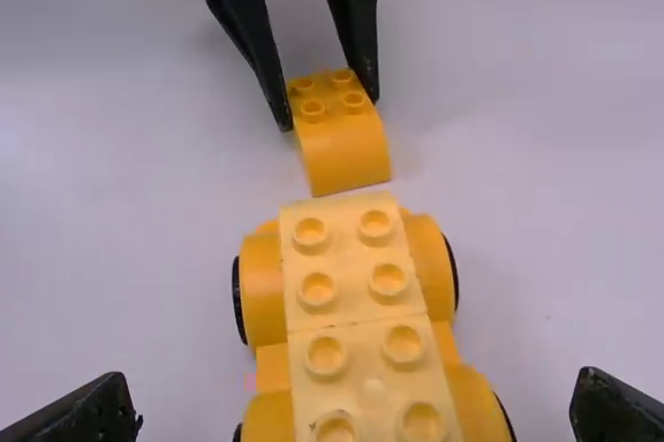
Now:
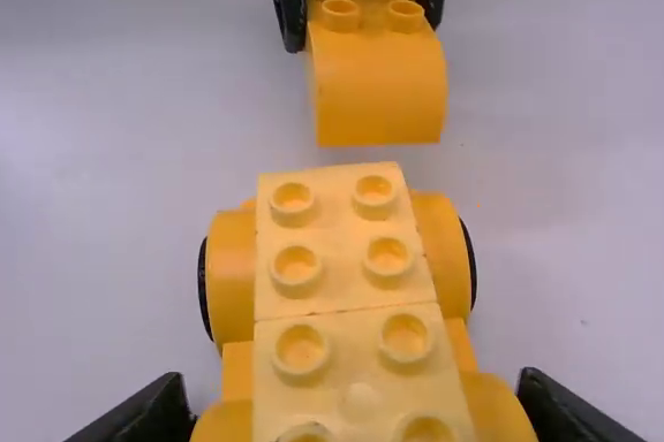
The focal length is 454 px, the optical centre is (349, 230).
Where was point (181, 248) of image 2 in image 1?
[206, 260]
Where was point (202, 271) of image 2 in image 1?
[236, 288]
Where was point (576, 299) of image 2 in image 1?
[541, 298]
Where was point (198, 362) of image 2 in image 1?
[230, 359]
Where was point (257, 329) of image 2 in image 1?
[290, 339]
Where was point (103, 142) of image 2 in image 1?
[124, 160]
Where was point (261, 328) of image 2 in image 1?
[293, 339]
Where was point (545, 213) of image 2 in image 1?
[517, 222]
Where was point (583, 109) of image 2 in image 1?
[553, 123]
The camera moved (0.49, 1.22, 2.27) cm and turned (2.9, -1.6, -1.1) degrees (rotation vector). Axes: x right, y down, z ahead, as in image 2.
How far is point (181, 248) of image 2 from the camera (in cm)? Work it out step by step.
Same point in image 1: (206, 260)
Lens distortion: small
With the camera's turn undone = (206, 260) rotated by (-2.9, 1.6, 1.1) degrees = (218, 280)
Parallax in x = 218 - 181 = 37 px
Pixels from centre = 218 - 349 = -131 px
Depth = (focal length * move right - pixels from centre * move ahead) / parallax = (454 * 0.49 - (-131) * 2.27) / 37 = (222.46 - (-297.37)) / 37 = 519.83 / 37 = 14.0 cm
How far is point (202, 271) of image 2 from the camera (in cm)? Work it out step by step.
Same point in image 1: (236, 288)
Lens distortion: small
With the camera's turn undone = (236, 288) rotated by (-2.9, 1.6, 1.1) degrees = (247, 309)
Parallax in x = 247 - 202 = 45 px
Pixels from centre = 247 - 349 = -102 px
Depth = (focal length * move right - pixels from centre * move ahead) / parallax = (454 * 0.49 - (-102) * 2.27) / 45 = (222.46 - (-231.54)) / 45 = 454 / 45 = 10.1 cm
